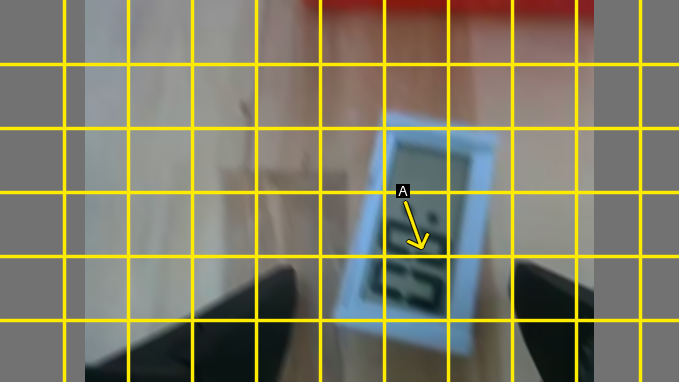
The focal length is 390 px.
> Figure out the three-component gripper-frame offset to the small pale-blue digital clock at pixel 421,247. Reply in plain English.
To get to the small pale-blue digital clock at pixel 421,247: 0 cm to the right, 1 cm up and 0 cm forward.
